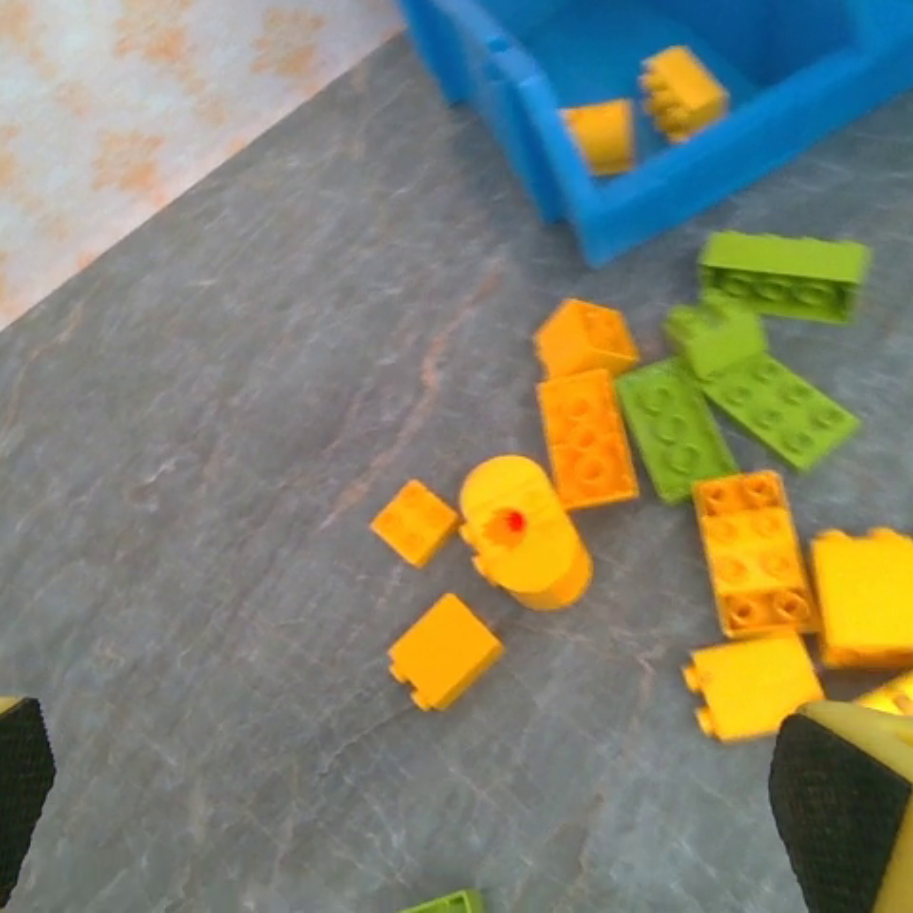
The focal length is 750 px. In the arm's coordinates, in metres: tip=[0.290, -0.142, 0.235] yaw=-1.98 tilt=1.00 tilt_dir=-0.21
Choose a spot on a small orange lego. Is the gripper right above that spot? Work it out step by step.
Small orange lego: at (417, 522)
Going straight down, the gripper lands at: (602, 828)
Gap right in the image ≈ -0.067 m
Gap up in the image ≈ 0.131 m
Image right, in the arm's axes = (cos(yaw), sin(yaw)) = (cos(-1.98), sin(-1.98)) = (-0.398, -0.917)
Image up, in the arm's axes = (-sin(yaw), cos(yaw)) = (0.917, -0.398)
Move = gap right × image right + gap up × image up = -0.067 × (-0.398, -0.917) + 0.131 × (0.917, -0.398) = (0.147, 0.009) m
New position = tip + move = (0.290, -0.142) + (0.147, 0.009) = (0.437, -0.133) m
Distance to move = √(0.147² + 0.009²) = 0.147 m
Lined up (within 0.02 m)? 0.147 ≥ 0.02, so no
